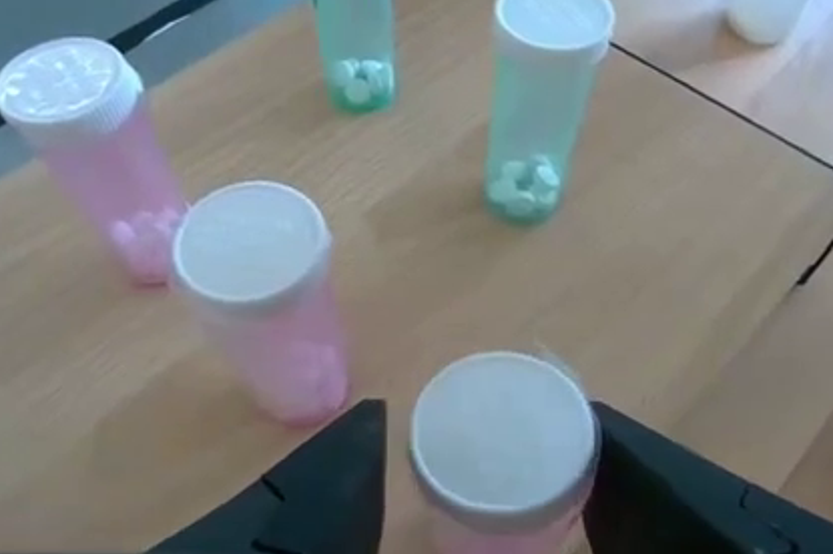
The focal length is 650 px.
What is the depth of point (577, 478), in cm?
8.7
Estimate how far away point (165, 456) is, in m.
0.154
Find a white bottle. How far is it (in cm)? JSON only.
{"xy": [765, 3], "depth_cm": 28.8}
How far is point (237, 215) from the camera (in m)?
0.113
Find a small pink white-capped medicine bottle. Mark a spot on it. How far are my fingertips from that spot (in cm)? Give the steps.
Where the fingertips would meet: at (481, 440), depth ~ 11.0 cm
Small pink white-capped medicine bottle: at (69, 97), depth ~ 13.1 cm
Ahead = object depth - fingertip depth = 13.1 - 11.0 = 2.1 cm
Right of the fingertips ~ -8.2 cm
Down from the fingertips ~ -6.6 cm
Distance = sqrt(ahead**2 + right**2 + down**2) = sqrt(2.1**2 + (-8.2)**2 + (-6.6)**2) = 10.7 cm
